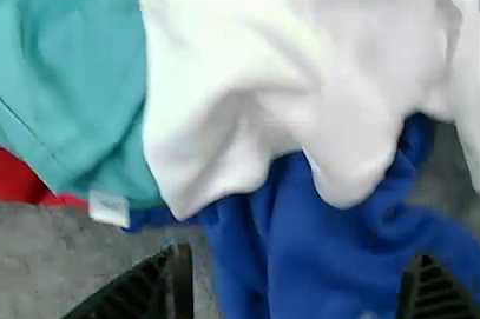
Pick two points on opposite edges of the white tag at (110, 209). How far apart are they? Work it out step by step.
Physical size ≈ 1.7 cm
Edges: (89, 203), (128, 214)
Apparent size = √((128 − 89)² + (214 − 203)²) = 41 px
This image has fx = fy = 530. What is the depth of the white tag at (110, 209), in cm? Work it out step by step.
Distance from the camera = focal length × physical size / apparent size = 530 × 1.7 / 41 = 22.0 cm
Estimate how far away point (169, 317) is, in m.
0.117
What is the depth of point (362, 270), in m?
0.230
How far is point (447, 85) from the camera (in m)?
0.219
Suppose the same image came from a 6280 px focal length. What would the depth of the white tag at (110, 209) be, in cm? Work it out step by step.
Distance from the camera = focal length × physical size / apparent size = 6280 × 1.7 / 41 = 260.4 cm
